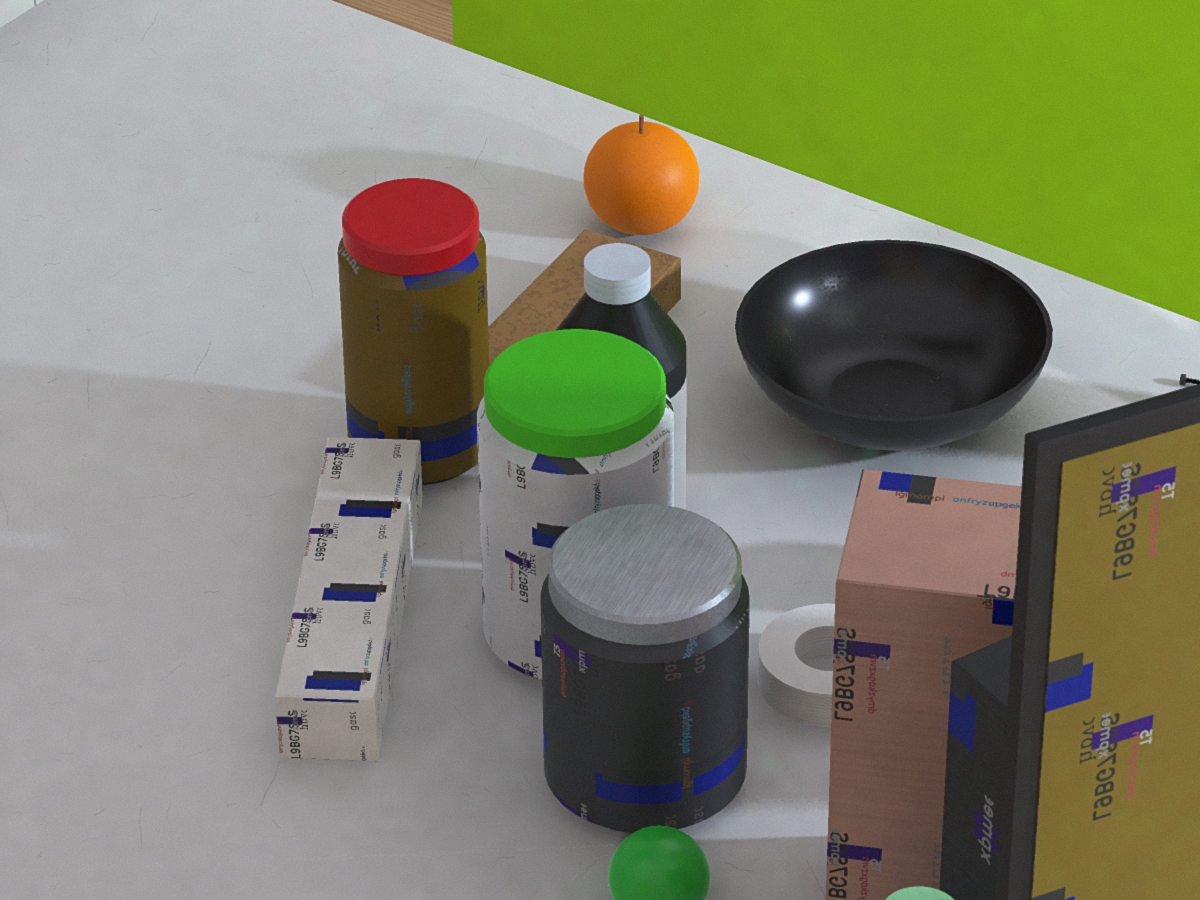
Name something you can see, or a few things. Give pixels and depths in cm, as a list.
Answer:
- box [350, 601]: 189.1 cm

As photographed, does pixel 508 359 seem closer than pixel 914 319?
Yes

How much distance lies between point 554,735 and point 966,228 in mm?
874

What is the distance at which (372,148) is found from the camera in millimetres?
2260

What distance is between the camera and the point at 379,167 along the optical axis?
224.5cm

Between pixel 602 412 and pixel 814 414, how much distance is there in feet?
0.658

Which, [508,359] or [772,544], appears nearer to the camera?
[508,359]

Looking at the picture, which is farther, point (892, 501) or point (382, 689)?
point (382, 689)

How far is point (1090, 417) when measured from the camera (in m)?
1.293

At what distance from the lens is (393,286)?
1947 mm

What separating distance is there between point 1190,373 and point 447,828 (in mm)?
488

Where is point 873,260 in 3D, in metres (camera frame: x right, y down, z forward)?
(0.136, -0.094, 2.106)

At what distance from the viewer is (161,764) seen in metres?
1.858

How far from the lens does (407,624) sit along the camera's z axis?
1935 millimetres

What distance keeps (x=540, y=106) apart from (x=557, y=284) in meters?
0.211

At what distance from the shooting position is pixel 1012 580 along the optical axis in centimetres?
164.1

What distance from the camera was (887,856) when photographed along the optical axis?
1721 millimetres

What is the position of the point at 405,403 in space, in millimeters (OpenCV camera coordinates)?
(-91, -22, 1984)
